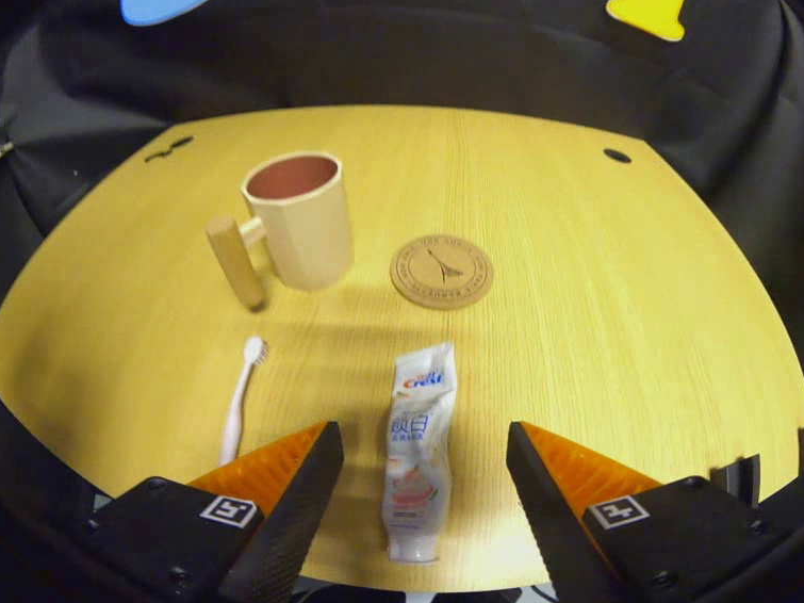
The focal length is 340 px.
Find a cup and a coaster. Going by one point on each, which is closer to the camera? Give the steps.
Cup: pixel (299, 218), depth ~ 21.7 cm
Coaster: pixel (443, 272), depth ~ 28.9 cm
Compare the depths: 21.7 < 28.9
Closer: cup
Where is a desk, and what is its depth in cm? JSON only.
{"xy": [614, 314], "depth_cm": 26.3}
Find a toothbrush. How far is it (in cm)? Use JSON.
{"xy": [240, 400], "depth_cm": 20.0}
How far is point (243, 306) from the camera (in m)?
0.261
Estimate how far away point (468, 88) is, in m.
0.542
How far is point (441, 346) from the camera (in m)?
0.208
